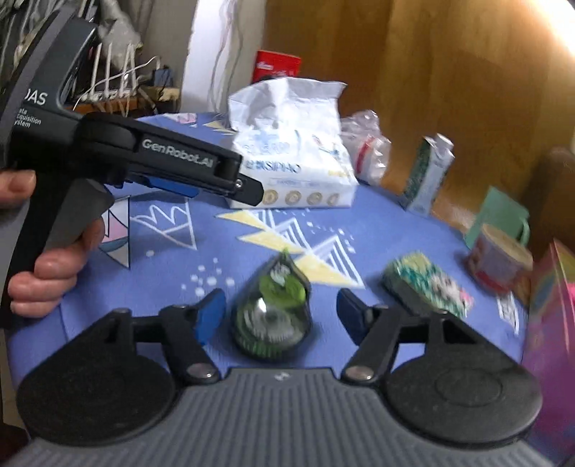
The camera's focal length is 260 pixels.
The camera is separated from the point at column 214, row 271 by 19 cm.
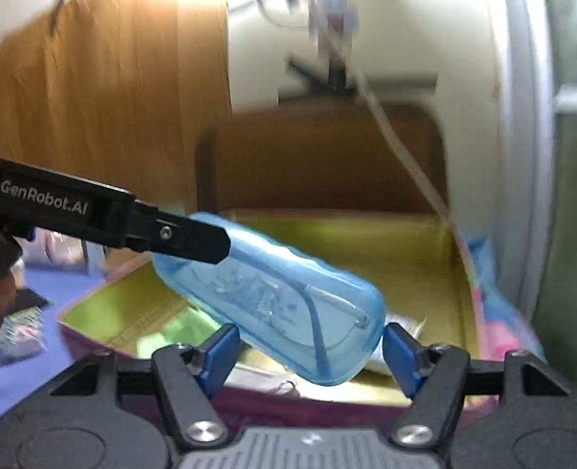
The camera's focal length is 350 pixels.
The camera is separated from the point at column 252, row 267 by 15 cm.
